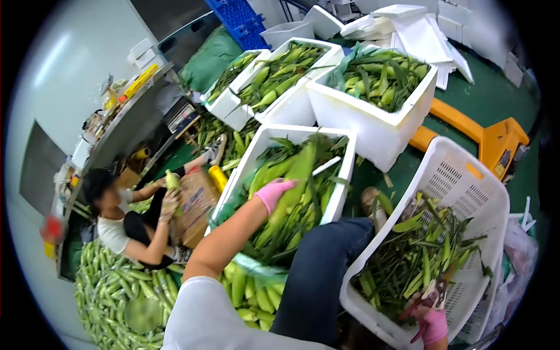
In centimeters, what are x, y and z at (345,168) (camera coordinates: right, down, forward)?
(23.5, -1.3, 59.1)

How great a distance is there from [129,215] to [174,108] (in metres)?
1.39

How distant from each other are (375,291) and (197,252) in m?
0.65

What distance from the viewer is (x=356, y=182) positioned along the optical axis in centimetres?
86.6

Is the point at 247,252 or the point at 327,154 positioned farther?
the point at 327,154

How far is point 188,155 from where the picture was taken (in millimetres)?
1638

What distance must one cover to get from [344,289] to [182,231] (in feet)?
2.73

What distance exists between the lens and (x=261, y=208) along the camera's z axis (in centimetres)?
44.3

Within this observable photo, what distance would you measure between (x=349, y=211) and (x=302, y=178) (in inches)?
16.41

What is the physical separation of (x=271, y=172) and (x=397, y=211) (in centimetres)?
54.4

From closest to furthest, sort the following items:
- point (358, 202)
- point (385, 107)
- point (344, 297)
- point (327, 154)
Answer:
point (344, 297)
point (385, 107)
point (327, 154)
point (358, 202)

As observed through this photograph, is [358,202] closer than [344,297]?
No

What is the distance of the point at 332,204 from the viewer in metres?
0.55

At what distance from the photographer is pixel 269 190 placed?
0.46 m

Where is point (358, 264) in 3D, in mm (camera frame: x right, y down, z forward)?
(211, 238, 387)

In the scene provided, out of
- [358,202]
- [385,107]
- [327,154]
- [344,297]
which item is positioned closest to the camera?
[344,297]

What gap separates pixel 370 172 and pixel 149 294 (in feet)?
5.24

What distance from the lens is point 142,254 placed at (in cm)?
61.9

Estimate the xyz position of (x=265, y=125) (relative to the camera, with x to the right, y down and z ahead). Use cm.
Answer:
(-5.7, -22.3, 83.9)

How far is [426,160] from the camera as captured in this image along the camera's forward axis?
0.45 meters

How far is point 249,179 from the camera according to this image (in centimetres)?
81.6

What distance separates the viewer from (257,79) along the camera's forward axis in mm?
939
